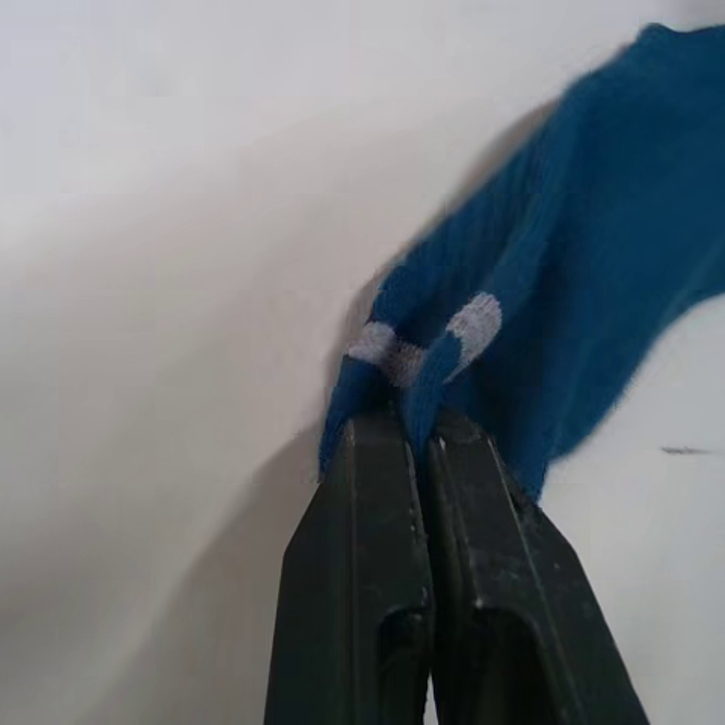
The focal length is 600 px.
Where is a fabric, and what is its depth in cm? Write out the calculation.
Location: (576, 242)
Endpoints: (499, 171), (659, 331)
Size in the image = √((659 − 499)² + (331 − 171)²) = 226 px
True size ≈ 4.9 cm
Distance = focal length × true size ÷ size in the image = 600 × 4.9 ÷ 226 = 13.0 cm
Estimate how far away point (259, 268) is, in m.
0.10
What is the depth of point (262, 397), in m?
0.09
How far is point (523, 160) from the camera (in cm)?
12.6
